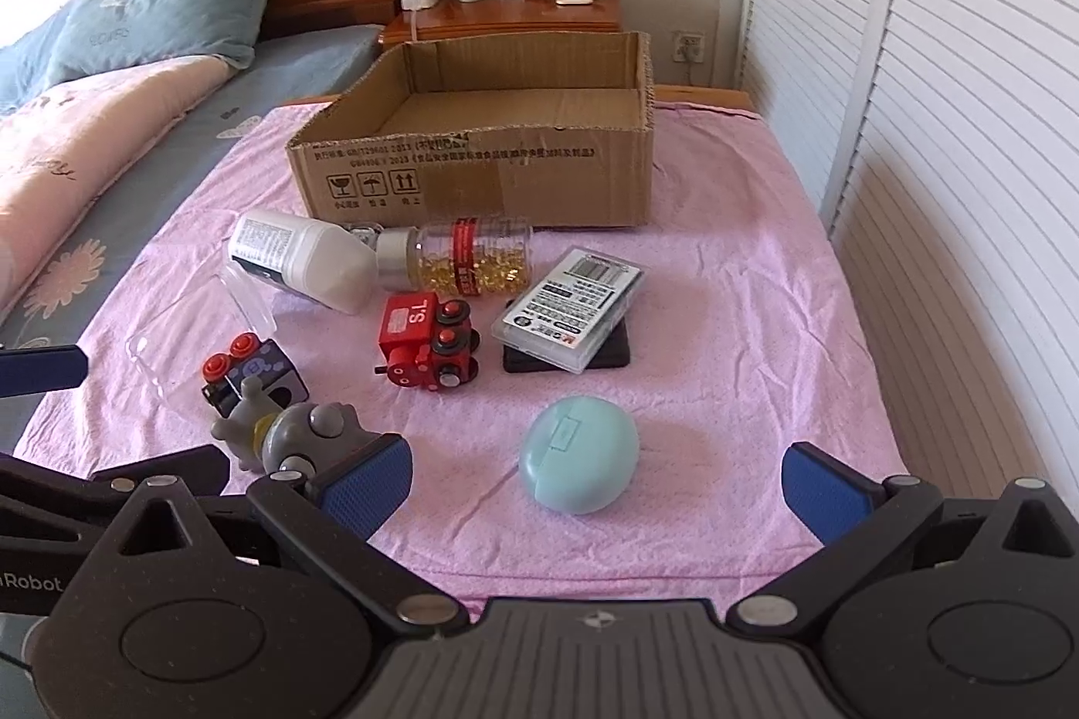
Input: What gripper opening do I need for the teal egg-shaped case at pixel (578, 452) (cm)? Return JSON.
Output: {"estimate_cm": 5.2}
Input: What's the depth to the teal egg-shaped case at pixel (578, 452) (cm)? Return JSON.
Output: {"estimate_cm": 24.4}
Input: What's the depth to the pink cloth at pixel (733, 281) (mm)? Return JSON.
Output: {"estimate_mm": 362}
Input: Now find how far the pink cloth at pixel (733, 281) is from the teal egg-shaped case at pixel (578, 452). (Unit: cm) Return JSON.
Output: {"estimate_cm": 17.1}
